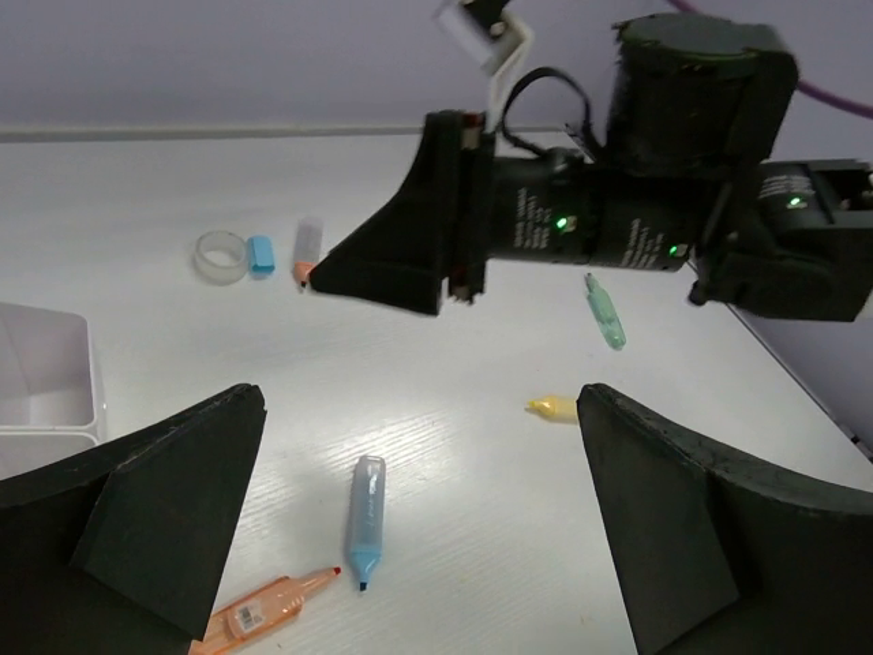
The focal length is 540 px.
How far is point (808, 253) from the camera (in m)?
0.239
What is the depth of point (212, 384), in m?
0.440
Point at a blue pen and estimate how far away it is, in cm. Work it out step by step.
Position in the image: (366, 527)
Edges: (363, 590), (369, 456)
Apparent size = sqrt((369 - 363)**2 + (590 - 456)**2) = 134 px
True size ~ 10.2 cm
Distance from the camera = focal length * true size / apparent size = 540 * 10.2 / 134 = 41.1 cm
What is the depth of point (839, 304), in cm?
24.9
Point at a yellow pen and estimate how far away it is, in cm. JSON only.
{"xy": [553, 407], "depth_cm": 54.0}
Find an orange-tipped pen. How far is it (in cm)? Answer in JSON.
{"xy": [304, 251], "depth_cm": 56.0}
